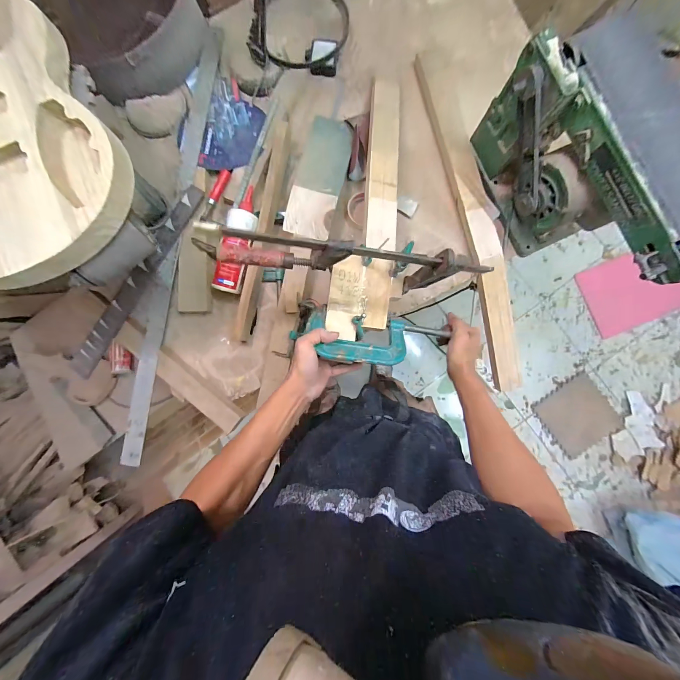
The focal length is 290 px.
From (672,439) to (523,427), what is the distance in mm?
607

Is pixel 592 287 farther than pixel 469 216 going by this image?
Yes

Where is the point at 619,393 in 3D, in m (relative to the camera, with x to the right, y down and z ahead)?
(1.267, 0.243, 1.313)

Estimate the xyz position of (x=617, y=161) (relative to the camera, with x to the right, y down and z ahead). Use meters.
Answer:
(0.409, -0.263, 0.427)

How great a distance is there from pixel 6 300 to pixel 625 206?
5.488 feet

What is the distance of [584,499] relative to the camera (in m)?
1.311

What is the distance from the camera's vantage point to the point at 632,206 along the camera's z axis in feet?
1.420

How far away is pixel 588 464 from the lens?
1328 millimetres

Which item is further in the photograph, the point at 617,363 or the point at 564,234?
the point at 617,363

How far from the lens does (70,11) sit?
593mm

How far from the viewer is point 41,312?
3.539ft

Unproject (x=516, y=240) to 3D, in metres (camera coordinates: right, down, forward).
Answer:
(0.404, -0.228, 0.662)

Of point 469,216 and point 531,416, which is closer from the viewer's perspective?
point 469,216

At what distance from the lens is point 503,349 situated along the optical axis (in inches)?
27.17

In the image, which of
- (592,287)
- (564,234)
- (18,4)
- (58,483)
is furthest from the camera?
(592,287)

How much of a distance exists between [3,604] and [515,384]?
1492 millimetres

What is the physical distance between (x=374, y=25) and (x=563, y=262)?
1.196 meters

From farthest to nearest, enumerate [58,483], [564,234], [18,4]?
1. [58,483]
2. [564,234]
3. [18,4]

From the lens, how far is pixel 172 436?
1.361 metres

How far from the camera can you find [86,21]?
2.016 ft

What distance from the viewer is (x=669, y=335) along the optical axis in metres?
1.282

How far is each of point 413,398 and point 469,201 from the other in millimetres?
481

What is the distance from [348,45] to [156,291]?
74.5 centimetres
